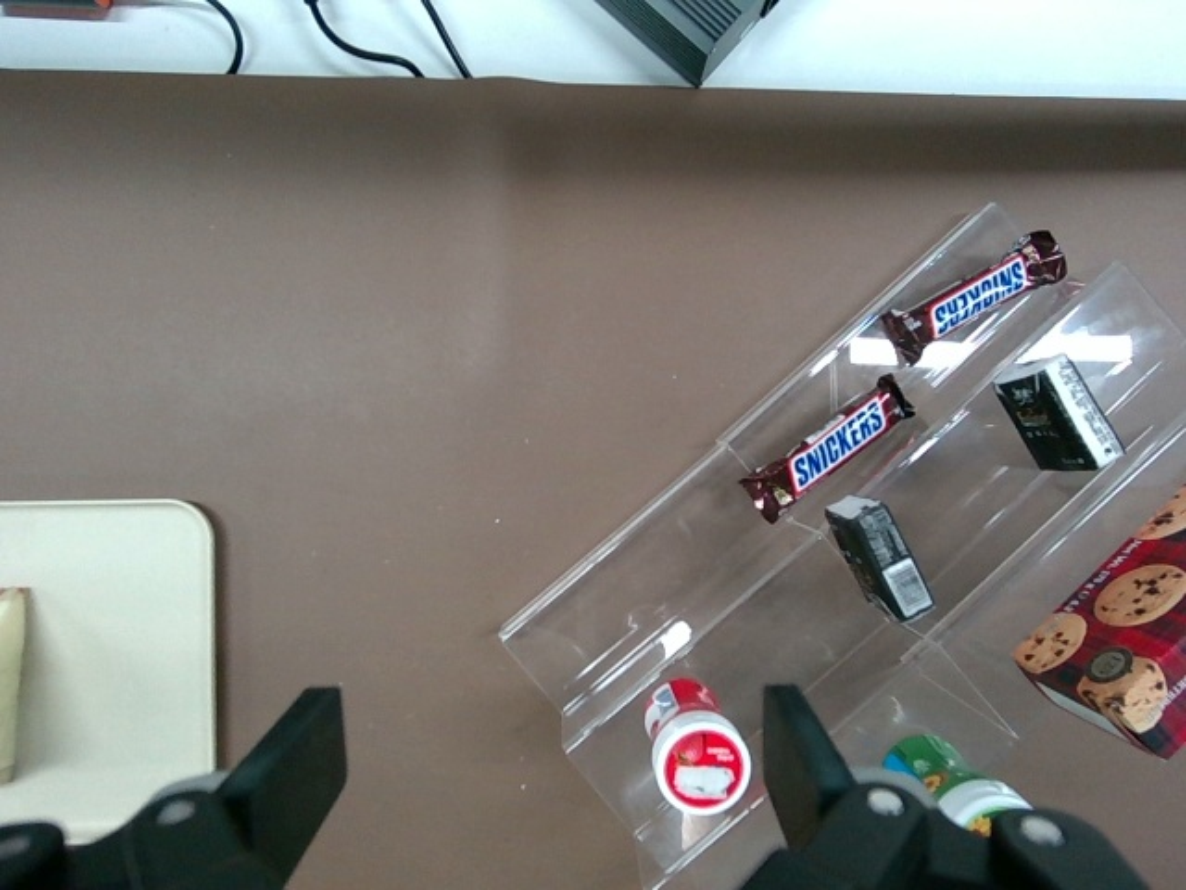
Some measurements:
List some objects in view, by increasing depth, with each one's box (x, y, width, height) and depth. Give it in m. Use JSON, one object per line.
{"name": "pale cylindrical object", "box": [645, 679, 107, 137], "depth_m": 0.395}
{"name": "small black box", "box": [825, 495, 109, 126], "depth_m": 0.442}
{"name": "small black box", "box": [993, 354, 132, 117], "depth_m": 0.455}
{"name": "brown candy bar", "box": [739, 375, 175, 148], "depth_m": 0.516}
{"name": "brown candy bar", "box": [880, 230, 187, 135], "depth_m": 0.553}
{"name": "clear plastic organizer tray", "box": [502, 206, 684, 682], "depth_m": 0.599}

